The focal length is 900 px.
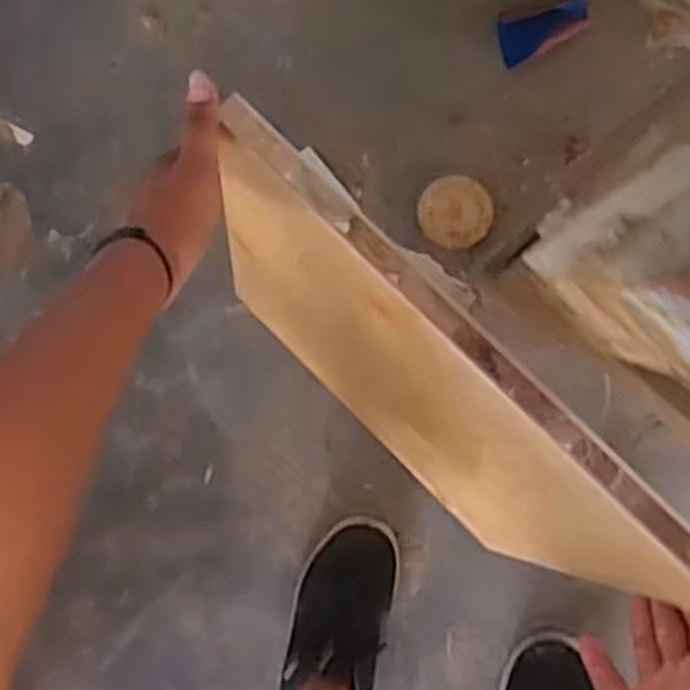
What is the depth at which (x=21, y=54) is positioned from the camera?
1106 millimetres

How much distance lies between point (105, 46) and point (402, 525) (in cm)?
69.2

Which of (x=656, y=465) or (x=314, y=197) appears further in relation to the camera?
(x=656, y=465)

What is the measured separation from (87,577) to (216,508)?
19.6 cm

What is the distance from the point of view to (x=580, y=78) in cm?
103.9

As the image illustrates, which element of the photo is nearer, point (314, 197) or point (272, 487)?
point (314, 197)

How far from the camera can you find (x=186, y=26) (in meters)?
1.054

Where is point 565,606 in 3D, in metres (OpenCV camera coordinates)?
(0.238, 0.285, 1.045)

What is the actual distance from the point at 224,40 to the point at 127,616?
73.3cm

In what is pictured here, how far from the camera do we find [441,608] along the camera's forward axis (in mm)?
1093

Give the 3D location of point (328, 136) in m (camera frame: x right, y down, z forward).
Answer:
(-0.021, -0.250, 1.056)

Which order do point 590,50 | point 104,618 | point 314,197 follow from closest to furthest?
point 314,197 → point 590,50 → point 104,618

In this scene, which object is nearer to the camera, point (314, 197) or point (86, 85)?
point (314, 197)

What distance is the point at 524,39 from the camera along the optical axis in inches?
40.48

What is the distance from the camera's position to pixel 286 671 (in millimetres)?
1059

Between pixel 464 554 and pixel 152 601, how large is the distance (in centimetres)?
39.5

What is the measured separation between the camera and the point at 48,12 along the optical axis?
1.098m

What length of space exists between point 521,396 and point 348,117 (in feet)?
2.083

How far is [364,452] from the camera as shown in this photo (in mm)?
1087

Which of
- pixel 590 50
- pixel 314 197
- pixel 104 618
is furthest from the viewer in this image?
pixel 104 618

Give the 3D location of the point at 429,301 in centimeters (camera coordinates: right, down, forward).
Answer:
(4.5, -2.5, 50.0)

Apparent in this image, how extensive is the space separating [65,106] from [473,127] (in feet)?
1.662

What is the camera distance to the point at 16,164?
1.101 meters
